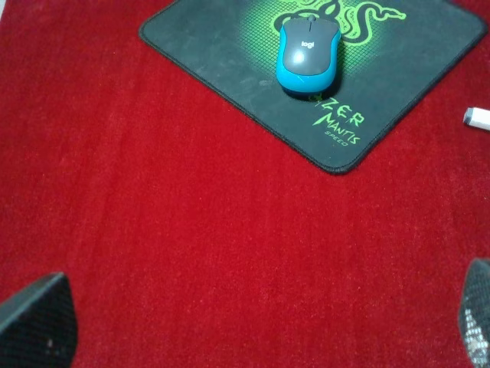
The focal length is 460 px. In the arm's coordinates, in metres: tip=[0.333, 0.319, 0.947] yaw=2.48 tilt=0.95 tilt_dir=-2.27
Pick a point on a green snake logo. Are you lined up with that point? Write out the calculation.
Green snake logo: at (353, 19)
Spot straight below the gripper: below the image
Offset right in the image ≈ 0.118 m
Offset up in the image ≈ 0.359 m
Image right, in the arm's axes = (cos(yaw), sin(yaw)) = (cos(2.48), sin(2.48)) = (-0.789, 0.614)
Image up, in the arm's axes = (-sin(yaw), cos(yaw)) = (-0.614, -0.789)
Move = offset right * image right + offset up * image up = 0.118 * (-0.789, 0.614) + 0.359 * (-0.614, -0.789) = (-0.314, -0.211) m
New position = tip + move = (0.333, 0.319) + (-0.314, -0.211) = (0.019, 0.108) m
Distance to move = sqrt((-0.314)^2 + (-0.211)^2) = 0.378 m
Lined up (within 0.02 m)? 0.378 >= 0.02, so no
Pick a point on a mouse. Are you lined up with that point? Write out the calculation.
Mouse: at (308, 38)
Spot straight below the gripper: below the image
Offset right in the image ≈ 0.062 m
Offset up in the image ≈ 0.295 m
Image right, in the arm's axes = (cos(yaw), sin(yaw)) = (cos(2.48), sin(2.48)) = (-0.789, 0.614)
Image up, in the arm's axes = (-sin(yaw), cos(yaw)) = (-0.614, -0.789)
Move = offset right * image right + offset up * image up = 0.062 * (-0.789, 0.614) + 0.295 * (-0.614, -0.789) = (-0.230, -0.195) m
New position = tip + move = (0.333, 0.319) + (-0.230, -0.195) = (0.103, 0.124) m
Distance to move = sqrt((-0.230)^2 + (-0.195)^2) = 0.302 m
Lined up (within 0.02 m)? 0.302 >= 0.02, so no
